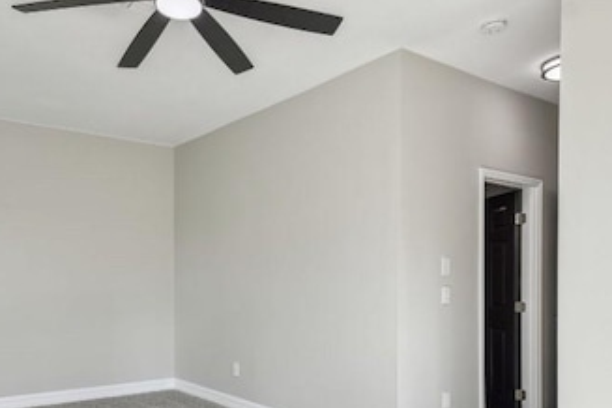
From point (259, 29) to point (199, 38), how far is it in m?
0.40

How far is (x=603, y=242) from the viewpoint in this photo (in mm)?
2827

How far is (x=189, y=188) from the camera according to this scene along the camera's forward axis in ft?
19.1

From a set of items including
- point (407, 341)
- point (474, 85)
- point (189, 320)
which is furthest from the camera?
point (189, 320)

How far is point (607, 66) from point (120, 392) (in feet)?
15.6

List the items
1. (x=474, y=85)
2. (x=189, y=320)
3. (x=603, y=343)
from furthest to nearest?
(x=189, y=320), (x=474, y=85), (x=603, y=343)

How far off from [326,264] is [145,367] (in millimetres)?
2579

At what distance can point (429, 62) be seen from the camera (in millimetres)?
4082

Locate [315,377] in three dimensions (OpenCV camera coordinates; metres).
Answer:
(0.06, 1.32, 4.22)

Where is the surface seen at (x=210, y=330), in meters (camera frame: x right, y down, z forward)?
(-0.94, 1.24, 5.35)

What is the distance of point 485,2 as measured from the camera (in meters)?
3.37

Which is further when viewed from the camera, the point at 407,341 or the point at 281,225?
the point at 281,225

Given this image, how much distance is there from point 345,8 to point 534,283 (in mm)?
2674

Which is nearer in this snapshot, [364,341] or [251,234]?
[364,341]

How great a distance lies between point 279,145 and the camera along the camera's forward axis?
4.79 meters

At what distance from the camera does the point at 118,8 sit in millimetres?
3148

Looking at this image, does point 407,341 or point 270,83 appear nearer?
point 407,341

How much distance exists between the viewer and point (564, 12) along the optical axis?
314cm

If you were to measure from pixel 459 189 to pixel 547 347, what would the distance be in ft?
5.41

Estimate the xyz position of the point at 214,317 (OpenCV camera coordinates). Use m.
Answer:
(-0.90, 1.10, 5.32)

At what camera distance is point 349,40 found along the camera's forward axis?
374 cm

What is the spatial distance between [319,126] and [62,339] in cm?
311

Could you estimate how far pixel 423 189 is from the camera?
3943mm
